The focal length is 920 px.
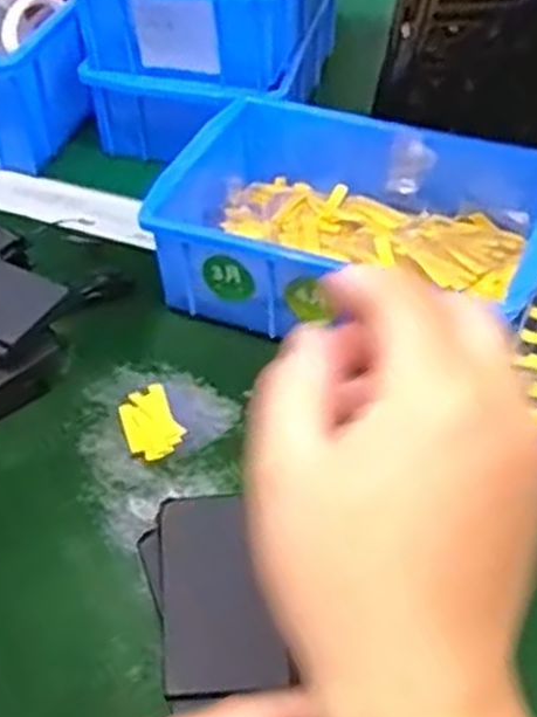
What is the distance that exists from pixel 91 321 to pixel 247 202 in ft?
0.392

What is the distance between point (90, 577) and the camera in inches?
15.61

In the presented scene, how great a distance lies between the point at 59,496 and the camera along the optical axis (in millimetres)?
427

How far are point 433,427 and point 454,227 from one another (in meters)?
0.331

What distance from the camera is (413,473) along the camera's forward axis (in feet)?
0.687

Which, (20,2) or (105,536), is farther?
(20,2)

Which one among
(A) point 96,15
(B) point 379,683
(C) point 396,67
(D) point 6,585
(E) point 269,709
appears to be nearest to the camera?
(B) point 379,683

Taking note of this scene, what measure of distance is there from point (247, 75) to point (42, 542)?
307 mm

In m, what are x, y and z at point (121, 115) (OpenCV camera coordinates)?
(-0.095, -0.154, 0.605)

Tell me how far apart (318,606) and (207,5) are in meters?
0.412

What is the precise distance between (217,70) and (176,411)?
22.3 cm

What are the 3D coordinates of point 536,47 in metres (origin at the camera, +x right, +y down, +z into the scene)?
(0.138, -0.159, 0.500)

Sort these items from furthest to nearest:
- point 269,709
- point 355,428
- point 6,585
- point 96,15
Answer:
point 96,15 > point 6,585 > point 269,709 > point 355,428

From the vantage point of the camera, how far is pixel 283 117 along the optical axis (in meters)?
0.550

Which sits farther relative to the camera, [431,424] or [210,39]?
[210,39]

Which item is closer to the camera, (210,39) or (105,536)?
(105,536)

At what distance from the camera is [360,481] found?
21.4cm

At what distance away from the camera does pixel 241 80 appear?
0.565 m

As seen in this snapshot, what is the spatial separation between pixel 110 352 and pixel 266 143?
16.0 cm

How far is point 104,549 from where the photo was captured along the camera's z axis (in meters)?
0.407

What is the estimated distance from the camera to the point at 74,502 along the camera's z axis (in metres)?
0.425

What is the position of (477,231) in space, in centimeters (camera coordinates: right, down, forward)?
(11.5, -6.9, 52.3)

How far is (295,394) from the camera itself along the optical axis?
0.244m
